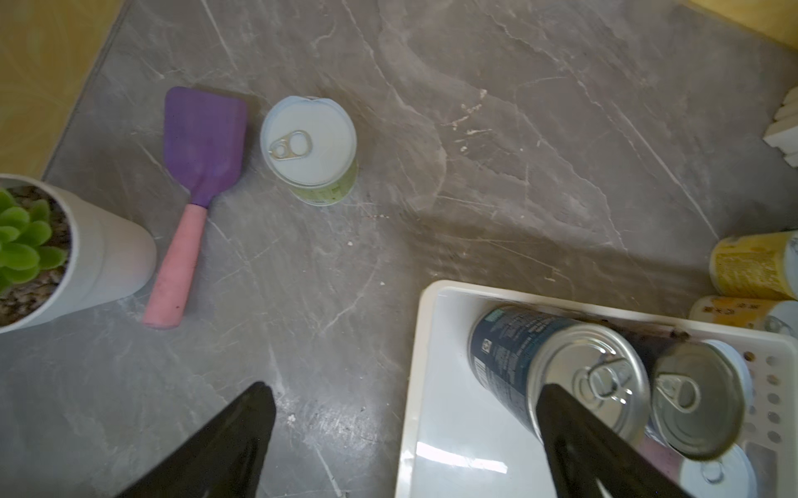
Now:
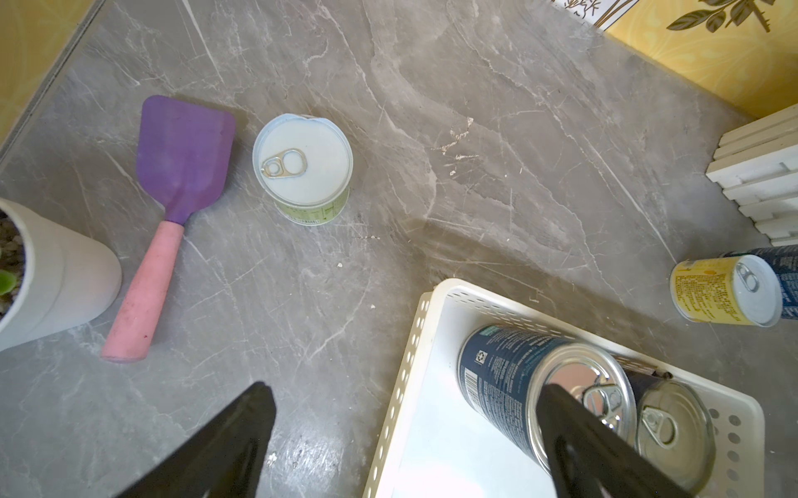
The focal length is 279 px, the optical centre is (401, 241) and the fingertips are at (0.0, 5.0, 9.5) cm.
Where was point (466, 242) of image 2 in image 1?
[477, 219]
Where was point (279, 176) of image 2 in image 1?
[286, 158]
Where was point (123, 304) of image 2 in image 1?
[157, 279]
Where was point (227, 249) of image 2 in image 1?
[246, 229]
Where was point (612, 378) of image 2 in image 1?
[619, 353]
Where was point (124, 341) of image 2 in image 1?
[160, 311]
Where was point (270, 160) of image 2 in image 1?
[277, 142]
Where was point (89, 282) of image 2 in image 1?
[129, 259]
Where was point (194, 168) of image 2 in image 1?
[213, 154]
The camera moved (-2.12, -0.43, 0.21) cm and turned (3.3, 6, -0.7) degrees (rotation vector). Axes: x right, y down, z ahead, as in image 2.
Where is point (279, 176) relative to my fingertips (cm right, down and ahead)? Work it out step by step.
Same point in image 1: (286, 158)
Lens distortion: small
With the camera's turn undone = (286, 158) rotated by (-3.3, -6, 0.7) degrees = (253, 170)
Disparity in x = 253 - 279 = -26 px
Pixels from centre = 253 - 401 = -148 px
Depth = (focal length * move right - pixels from centre * move ahead) / disparity = (279 * (-2.12) - (-148) * 0.21) / (-26) = (-591.48 - (-31.08)) / (-26) = -560.4 / (-26) = 21.6 cm
Right of the camera: about -9.4 cm
Down from the camera: about -4.7 cm
From the fingertips = (right, down, depth) - fingertips = (-9.4, -4.7, 21.6) - (0.0, 5.0, 9.5) = (-9.4, -9.7, 12.1) cm
Between the fingers? no
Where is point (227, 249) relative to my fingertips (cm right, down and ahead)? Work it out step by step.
Same point in image 1: (246, 229)
Lens distortion: small
With the camera's turn undone = (246, 229) rotated by (-3.3, -6, 0.7) degrees = (206, 243)
Disparity in x = 206 - 227 = -21 px
Pixels from centre = 206 - 401 = -195 px
Depth = (focal length * move right - pixels from centre * move ahead) / disparity = (279 * (-2.12) - (-195) * 0.21) / (-21) = (-591.48 - (-40.95)) / (-21) = -550.53 / (-21) = 26.2 cm
Right of the camera = (x - centre x) * depth / focal length = (227 - 401) * 26.2 / 279 = -16.3 cm
Down from the camera = (y - centre y) * depth / focal length = (249 - 241) * 26.2 / 279 = 0.8 cm
From the fingertips = (right, down, depth) - fingertips = (-16.3, 0.8, 26.2) - (0.0, 5.0, 9.5) = (-16.3, -4.2, 16.7) cm
Between the fingers? no
